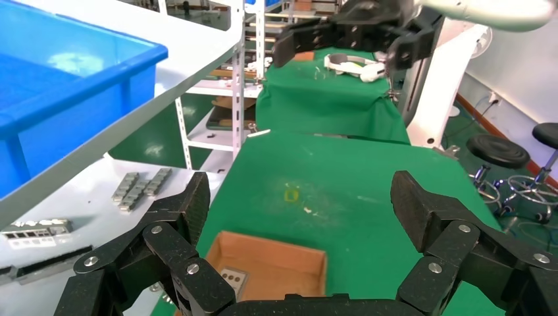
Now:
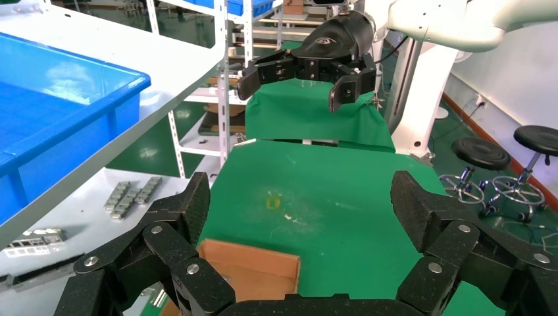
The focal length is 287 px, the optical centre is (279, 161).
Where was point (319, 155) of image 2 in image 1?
[337, 147]
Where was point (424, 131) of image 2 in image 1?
[439, 128]
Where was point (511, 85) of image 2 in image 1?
[527, 82]
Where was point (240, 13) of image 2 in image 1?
[252, 2]
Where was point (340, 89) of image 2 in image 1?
[399, 51]
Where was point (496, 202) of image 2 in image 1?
[511, 202]
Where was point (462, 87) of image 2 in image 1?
[475, 85]
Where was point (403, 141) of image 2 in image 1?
[416, 137]
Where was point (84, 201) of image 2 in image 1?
[91, 192]
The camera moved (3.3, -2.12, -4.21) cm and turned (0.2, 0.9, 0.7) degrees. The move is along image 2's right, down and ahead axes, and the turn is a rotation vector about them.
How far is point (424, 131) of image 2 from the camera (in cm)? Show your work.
Match in image 1: (439, 128)
Lens distortion: small
With the camera's turn undone = (439, 128) rotated by (-0.2, -0.9, -0.7) degrees = (433, 127)
Shift in x = 433 - 424 = 9 px, too small to triangulate
Depth ≈ 194.3 cm
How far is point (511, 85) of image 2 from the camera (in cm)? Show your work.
Match in image 1: (527, 82)
Lens distortion: small
With the camera's turn undone = (527, 82) rotated by (-0.2, -0.9, -0.7) degrees = (518, 81)
Shift in x = 518 - 511 = 7 px, too small to triangulate
Depth ≈ 275.7 cm
